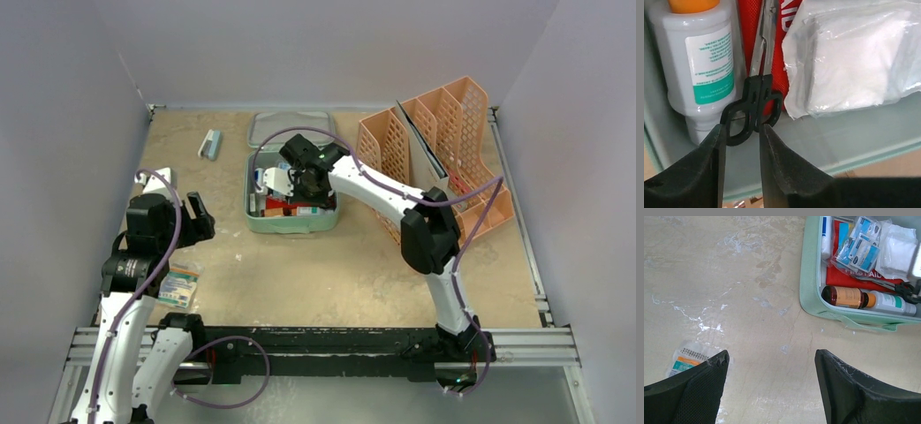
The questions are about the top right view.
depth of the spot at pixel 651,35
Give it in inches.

6.1 inches.

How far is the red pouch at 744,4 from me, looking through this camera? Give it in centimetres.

16.8 centimetres.

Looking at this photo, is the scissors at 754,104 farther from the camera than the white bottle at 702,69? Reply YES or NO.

YES.

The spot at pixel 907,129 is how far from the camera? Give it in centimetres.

22.7 centimetres.

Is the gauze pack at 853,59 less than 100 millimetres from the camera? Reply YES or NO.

NO.

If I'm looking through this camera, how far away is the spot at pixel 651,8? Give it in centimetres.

13.6 centimetres.

